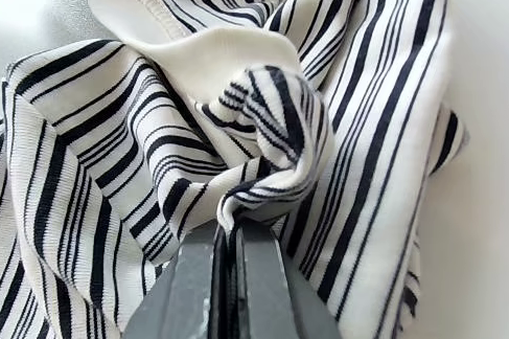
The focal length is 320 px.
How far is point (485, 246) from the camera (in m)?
0.10
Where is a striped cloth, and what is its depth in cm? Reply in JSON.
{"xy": [272, 94], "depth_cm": 7.4}
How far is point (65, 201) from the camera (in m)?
0.12
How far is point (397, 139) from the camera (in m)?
0.10
